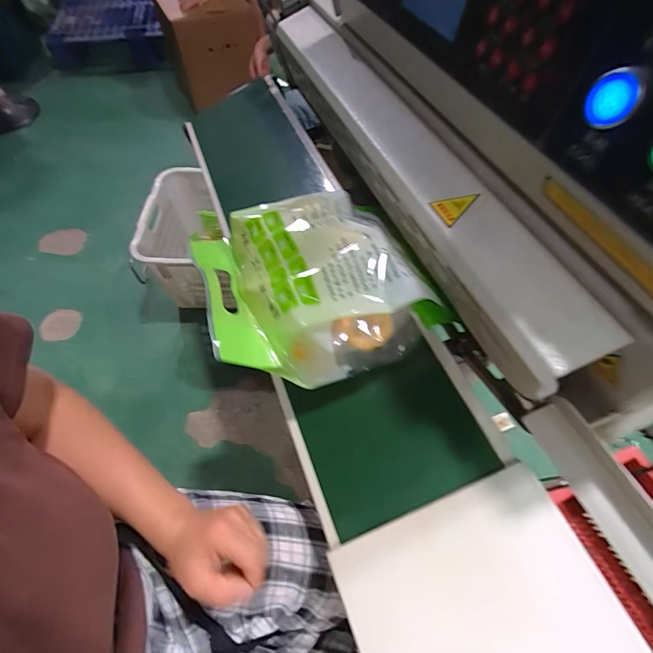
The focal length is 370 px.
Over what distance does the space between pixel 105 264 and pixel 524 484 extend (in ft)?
5.05

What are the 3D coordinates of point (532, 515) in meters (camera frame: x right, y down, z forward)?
(0.184, 0.168, 0.330)

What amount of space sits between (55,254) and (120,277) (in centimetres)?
33.4

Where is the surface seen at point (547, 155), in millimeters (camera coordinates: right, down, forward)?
(161, -125, 270)

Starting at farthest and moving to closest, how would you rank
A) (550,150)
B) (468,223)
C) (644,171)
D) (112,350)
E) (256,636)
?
(112,350) > (256,636) > (468,223) > (550,150) > (644,171)

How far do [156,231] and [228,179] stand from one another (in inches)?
13.11

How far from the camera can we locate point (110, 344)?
1.26 meters

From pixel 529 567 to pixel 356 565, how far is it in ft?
0.51

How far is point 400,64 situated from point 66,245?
1.54m

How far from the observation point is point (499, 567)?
33.4 centimetres

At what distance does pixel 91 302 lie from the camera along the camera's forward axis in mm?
1365

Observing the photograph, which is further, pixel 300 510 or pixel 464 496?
pixel 300 510

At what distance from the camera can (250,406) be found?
1.14m

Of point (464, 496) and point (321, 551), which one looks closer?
point (464, 496)

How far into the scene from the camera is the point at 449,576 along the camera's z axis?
0.35 m

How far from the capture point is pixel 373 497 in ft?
1.27

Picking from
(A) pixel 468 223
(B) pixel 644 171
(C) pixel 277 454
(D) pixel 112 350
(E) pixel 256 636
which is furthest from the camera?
(D) pixel 112 350

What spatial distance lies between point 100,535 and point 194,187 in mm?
1245

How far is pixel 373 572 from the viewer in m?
0.36

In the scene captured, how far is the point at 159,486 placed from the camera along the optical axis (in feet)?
1.26

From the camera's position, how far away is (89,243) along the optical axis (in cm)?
148.1

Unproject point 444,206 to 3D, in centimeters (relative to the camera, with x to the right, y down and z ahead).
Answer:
(11.3, -11.6, 35.6)

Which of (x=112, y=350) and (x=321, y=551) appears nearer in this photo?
(x=321, y=551)
